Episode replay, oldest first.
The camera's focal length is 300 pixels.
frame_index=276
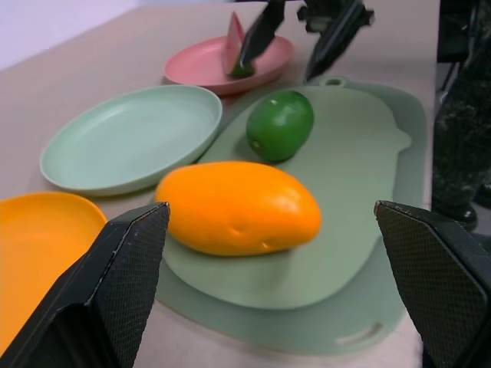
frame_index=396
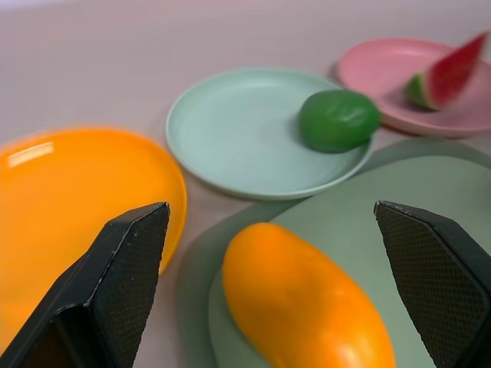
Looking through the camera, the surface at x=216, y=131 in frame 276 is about 12 in away.
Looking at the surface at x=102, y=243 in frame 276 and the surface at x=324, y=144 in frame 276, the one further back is the surface at x=324, y=144 in frame 276.
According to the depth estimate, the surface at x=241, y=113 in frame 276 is 13 in from the camera.
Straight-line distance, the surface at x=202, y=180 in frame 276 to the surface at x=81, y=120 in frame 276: 10 in.
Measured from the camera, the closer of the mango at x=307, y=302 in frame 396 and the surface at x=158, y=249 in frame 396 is the surface at x=158, y=249 in frame 396.
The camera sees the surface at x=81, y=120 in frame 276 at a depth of 14 in.
